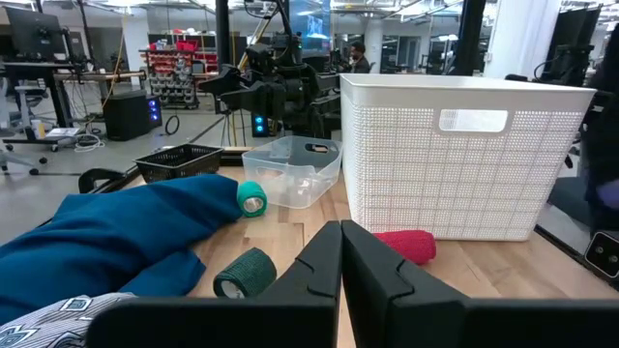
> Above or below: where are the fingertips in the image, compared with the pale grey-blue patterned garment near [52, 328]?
above
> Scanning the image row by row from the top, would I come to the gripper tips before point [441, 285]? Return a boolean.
true
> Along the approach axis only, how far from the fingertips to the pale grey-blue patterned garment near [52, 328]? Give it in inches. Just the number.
1.6
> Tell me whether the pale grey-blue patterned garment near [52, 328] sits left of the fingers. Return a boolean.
true
